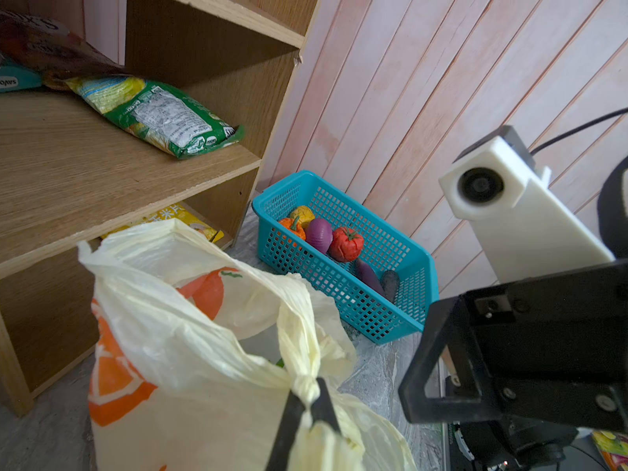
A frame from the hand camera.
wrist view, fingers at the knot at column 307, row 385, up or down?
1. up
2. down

1. up

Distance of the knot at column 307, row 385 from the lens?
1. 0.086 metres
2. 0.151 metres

1. 0.086 metres

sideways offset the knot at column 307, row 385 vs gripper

right: 0.001 metres

